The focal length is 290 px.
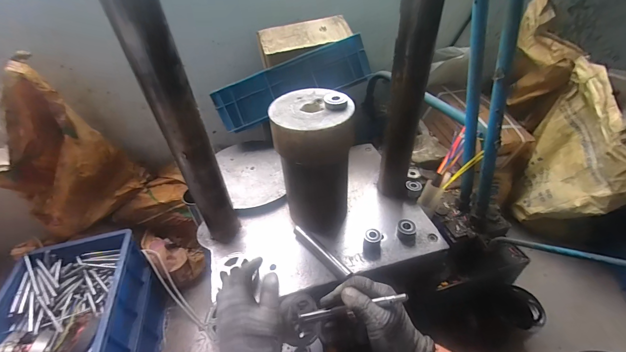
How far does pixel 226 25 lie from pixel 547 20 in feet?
3.37

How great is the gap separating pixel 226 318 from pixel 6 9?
100.8 cm

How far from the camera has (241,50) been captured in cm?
103.1

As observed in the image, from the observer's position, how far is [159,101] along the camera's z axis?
1.345 ft

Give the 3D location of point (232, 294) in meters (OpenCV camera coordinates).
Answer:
(-0.109, 0.160, 0.389)

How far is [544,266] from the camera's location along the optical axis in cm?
99.2

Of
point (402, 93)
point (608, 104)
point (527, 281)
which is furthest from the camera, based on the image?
point (527, 281)

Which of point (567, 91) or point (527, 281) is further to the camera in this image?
point (527, 281)

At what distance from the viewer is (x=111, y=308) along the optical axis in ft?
2.28

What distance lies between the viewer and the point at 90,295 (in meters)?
0.80

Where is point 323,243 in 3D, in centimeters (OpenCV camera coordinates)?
(2.0, 13.4, 57.2)

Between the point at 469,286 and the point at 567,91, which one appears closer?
the point at 469,286

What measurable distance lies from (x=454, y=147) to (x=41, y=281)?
1166 mm

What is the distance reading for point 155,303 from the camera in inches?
37.25

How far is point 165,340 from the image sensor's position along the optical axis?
2.984 ft

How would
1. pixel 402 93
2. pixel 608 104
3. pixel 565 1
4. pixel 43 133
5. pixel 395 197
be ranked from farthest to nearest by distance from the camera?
pixel 565 1 → pixel 43 133 → pixel 608 104 → pixel 395 197 → pixel 402 93

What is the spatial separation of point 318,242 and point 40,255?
0.86 metres

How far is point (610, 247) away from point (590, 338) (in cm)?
30.6

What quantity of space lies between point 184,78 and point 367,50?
2.591 ft

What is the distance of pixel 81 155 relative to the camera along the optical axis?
86.4 cm

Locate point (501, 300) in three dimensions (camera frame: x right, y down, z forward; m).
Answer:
(0.511, 0.338, 0.780)

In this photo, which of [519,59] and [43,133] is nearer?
[43,133]

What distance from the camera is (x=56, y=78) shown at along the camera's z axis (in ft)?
2.87
